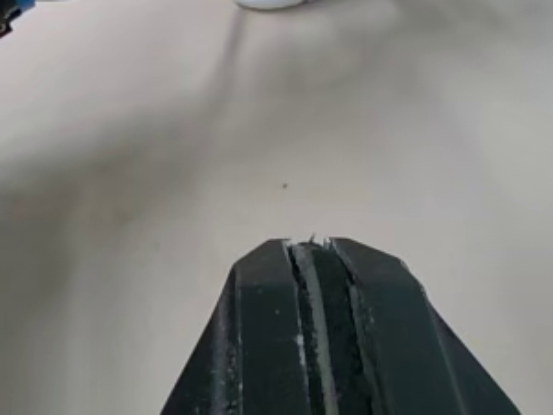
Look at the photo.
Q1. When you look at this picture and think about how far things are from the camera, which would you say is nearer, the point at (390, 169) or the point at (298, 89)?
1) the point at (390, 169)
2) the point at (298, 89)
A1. 1) the point at (390, 169)

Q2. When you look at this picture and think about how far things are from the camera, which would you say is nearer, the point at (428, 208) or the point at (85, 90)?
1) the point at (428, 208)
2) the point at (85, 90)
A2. 1) the point at (428, 208)

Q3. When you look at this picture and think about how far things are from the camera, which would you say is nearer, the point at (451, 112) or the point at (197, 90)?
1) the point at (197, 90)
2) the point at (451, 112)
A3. 2) the point at (451, 112)

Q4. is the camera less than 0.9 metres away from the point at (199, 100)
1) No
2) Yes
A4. 2) Yes

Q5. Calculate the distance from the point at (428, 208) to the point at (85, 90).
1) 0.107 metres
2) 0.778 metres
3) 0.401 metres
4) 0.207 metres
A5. 4) 0.207 metres

